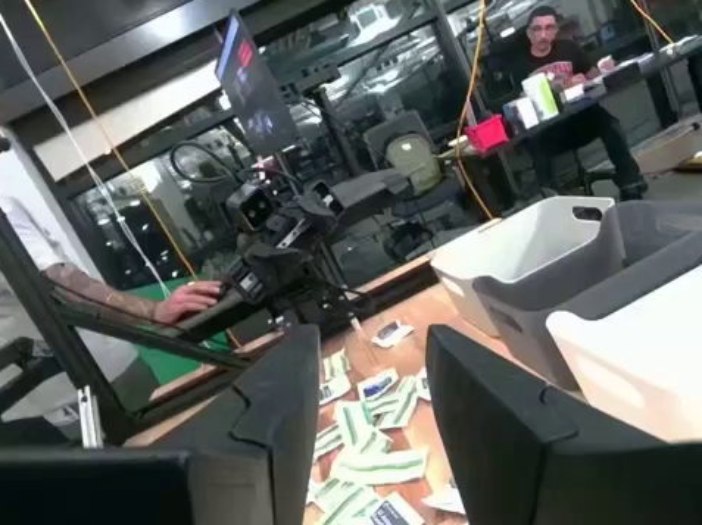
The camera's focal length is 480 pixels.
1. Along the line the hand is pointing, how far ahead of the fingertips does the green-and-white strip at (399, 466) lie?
216 mm
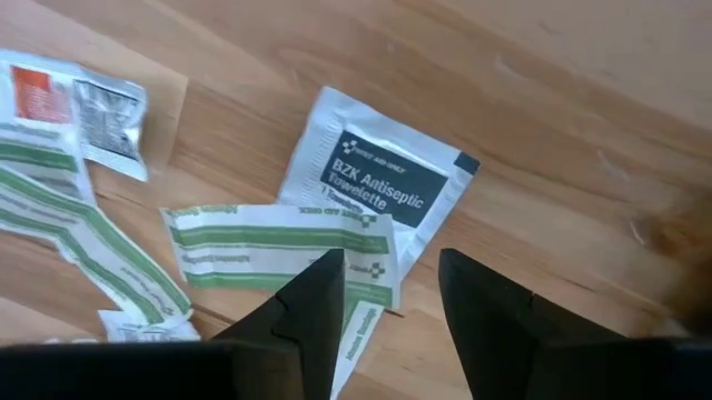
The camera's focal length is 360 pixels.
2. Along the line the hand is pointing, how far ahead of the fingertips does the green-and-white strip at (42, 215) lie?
29 mm
